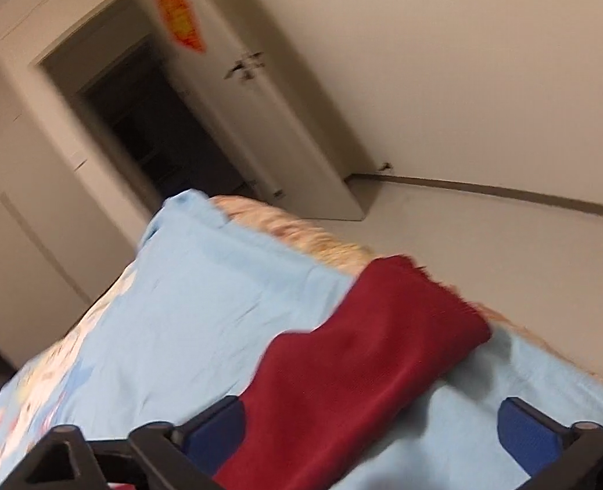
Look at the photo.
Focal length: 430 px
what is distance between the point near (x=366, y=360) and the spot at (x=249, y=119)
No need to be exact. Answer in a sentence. It comes to 2.5m.
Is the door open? Yes, it's open.
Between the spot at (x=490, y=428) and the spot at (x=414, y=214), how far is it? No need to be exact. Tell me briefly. Straight line: 2.0m.
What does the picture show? A tilted view of a dark red cloth lying on light blue fabric between gripper fingers, with an open door and a pale wall behind.
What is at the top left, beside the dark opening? An open door
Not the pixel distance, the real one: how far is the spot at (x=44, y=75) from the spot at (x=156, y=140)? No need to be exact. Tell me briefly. approx 1.7m
